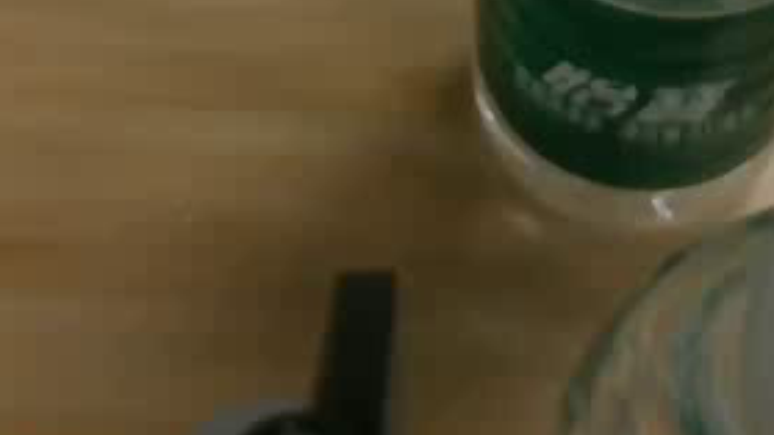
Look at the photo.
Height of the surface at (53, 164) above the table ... 0.0 centimeters
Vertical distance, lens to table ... 30.9 centimeters
